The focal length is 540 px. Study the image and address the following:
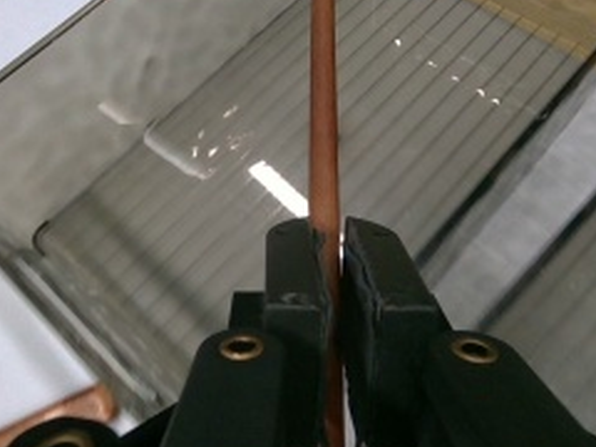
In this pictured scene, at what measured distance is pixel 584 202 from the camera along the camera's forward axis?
0.23 metres

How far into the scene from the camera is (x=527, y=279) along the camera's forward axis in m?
0.22

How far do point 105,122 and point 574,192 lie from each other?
0.669ft

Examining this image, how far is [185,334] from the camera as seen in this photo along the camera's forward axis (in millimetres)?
218

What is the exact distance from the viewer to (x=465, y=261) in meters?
0.22

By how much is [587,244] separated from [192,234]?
162 millimetres

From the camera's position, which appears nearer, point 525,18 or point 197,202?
point 197,202

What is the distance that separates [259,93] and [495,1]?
0.13m

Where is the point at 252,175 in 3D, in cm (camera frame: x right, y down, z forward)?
(-2.1, -2.2, 24.5)

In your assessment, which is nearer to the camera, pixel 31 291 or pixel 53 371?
pixel 31 291

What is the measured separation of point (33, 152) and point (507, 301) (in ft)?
0.65

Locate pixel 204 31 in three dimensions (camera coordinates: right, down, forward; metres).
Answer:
(-0.044, -0.091, 0.252)

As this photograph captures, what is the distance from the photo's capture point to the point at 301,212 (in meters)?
0.23

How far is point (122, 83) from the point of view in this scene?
0.759ft

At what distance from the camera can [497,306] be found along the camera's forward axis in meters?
0.21

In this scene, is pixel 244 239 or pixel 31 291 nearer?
pixel 31 291

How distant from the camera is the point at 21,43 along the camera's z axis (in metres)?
0.29
